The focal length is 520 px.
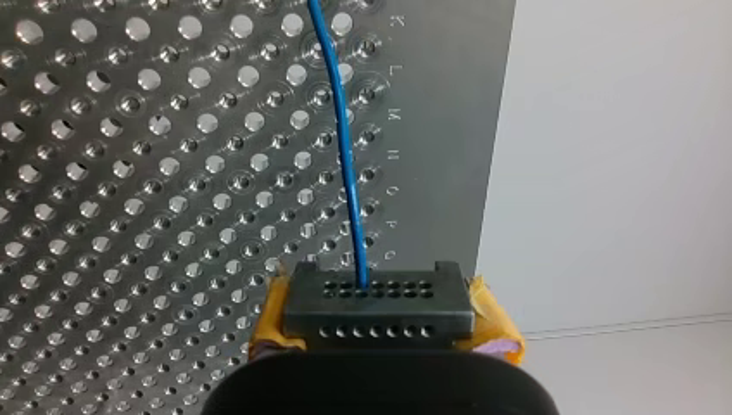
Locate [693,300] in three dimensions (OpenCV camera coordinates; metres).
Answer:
(0.812, 0.194, 1.305)

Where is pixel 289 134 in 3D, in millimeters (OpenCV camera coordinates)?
(-36, -40, 235)

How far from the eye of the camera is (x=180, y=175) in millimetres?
240

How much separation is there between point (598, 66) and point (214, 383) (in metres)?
0.761

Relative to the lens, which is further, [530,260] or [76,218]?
[530,260]

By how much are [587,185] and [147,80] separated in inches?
38.49

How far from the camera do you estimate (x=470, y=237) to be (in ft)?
0.917

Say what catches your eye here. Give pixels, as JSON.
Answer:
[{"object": "blue cable", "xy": [346, 163]}]

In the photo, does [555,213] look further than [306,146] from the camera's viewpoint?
Yes

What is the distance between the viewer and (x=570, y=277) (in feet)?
3.967

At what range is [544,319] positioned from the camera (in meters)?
1.273

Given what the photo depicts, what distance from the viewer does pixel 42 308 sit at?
272 mm

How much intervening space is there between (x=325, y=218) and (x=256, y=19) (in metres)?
0.098

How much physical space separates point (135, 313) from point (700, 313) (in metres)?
1.444

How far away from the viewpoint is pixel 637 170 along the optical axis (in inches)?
40.85

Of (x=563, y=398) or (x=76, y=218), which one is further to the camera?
(x=563, y=398)

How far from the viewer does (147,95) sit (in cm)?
21.9

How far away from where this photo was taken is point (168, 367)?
1.015 ft
